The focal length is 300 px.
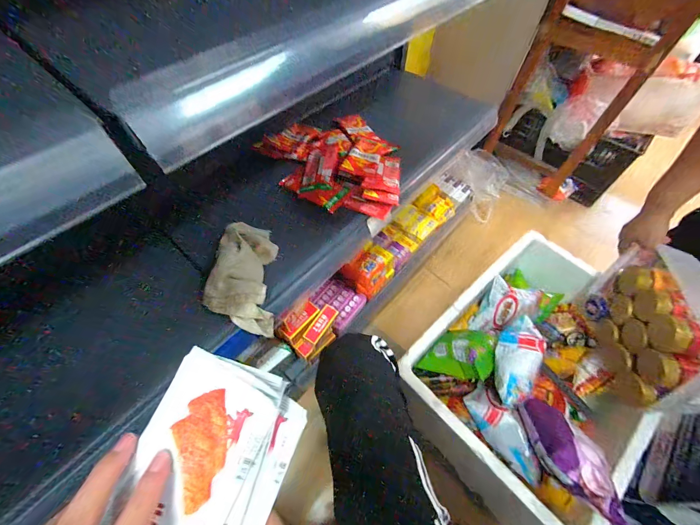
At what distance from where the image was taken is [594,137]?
1111 mm

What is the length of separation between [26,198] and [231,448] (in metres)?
0.20

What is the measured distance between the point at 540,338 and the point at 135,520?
668mm

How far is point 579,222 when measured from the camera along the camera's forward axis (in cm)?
136.9

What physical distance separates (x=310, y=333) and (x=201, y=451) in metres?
0.46

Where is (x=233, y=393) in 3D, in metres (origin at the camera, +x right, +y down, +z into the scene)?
(-0.074, 0.083, 0.190)

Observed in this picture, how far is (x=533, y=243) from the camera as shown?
870mm

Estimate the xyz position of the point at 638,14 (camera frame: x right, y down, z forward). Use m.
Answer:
(0.853, -0.732, 0.882)

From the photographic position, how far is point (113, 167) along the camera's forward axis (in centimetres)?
22.0

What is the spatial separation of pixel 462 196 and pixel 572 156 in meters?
0.57

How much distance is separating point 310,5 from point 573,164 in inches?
53.88

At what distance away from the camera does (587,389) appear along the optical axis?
736 millimetres

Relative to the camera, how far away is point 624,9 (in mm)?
897

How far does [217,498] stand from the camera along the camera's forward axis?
6.96 inches

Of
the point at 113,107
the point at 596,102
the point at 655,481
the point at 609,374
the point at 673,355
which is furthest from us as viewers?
the point at 596,102

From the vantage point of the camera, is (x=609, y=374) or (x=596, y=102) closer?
(x=609, y=374)

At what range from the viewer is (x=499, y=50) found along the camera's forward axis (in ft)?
3.80

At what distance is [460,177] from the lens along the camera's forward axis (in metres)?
1.15

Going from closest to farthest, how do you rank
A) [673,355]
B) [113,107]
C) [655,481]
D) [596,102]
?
1. [113,107]
2. [673,355]
3. [655,481]
4. [596,102]

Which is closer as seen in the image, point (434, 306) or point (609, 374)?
point (609, 374)

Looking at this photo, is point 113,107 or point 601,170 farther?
point 601,170

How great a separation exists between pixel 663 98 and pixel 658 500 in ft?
4.24

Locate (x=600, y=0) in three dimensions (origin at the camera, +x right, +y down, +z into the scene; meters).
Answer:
(0.776, -0.813, 0.926)
